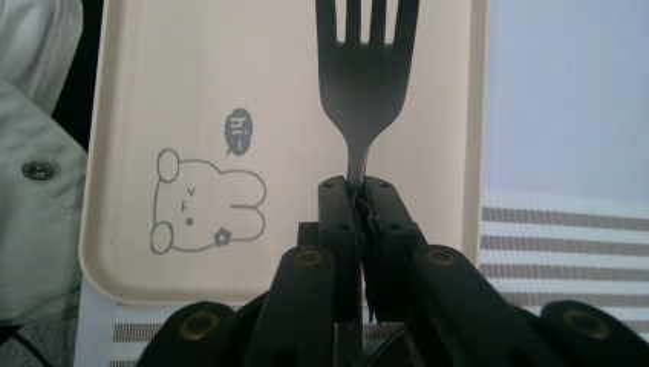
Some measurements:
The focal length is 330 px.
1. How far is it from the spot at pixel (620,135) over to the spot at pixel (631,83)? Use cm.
I get 5.1 centimetres.
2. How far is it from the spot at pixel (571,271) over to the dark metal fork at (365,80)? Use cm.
I get 28.9 centimetres.
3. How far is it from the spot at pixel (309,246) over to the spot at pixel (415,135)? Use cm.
I get 19.8 centimetres.
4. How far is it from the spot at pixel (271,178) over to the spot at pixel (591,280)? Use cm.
I get 28.7 centimetres.
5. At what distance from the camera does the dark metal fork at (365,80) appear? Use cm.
Approximately 10.1 centimetres.
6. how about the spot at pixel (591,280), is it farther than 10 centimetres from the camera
Yes
